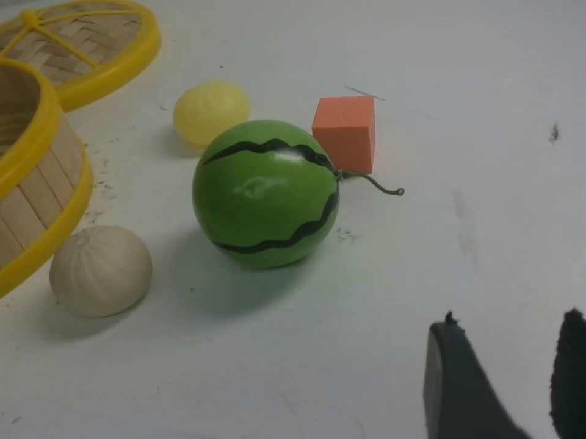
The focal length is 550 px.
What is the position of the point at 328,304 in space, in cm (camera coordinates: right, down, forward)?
(1.8, 4.3, 28.0)

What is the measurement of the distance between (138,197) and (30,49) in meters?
0.25

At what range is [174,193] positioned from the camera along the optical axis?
1.231ft

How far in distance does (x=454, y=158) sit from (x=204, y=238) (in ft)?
0.54

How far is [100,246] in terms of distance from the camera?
28.9 cm

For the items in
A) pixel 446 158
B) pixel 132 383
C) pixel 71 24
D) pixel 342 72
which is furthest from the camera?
pixel 71 24

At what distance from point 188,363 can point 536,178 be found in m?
0.22

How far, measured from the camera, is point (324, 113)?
0.34m

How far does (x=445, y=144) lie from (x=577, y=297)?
137 millimetres

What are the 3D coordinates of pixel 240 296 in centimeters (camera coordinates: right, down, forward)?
(-2.8, 4.1, 29.7)

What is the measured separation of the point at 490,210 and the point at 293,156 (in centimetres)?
12.2

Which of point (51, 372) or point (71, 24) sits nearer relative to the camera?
point (51, 372)

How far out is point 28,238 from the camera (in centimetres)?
32.7

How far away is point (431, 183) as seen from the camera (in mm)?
340

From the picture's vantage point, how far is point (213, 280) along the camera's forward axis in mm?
309

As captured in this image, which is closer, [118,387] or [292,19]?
[118,387]

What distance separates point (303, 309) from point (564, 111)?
0.23 meters

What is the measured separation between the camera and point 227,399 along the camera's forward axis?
24.9cm

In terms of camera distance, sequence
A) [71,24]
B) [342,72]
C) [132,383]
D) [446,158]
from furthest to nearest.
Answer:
[71,24] → [342,72] → [446,158] → [132,383]

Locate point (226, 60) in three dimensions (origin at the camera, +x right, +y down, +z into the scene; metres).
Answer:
(-0.060, -0.143, 0.501)

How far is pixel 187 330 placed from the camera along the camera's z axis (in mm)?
283

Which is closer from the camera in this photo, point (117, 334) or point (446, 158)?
point (117, 334)

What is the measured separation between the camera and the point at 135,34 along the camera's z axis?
20.75 inches
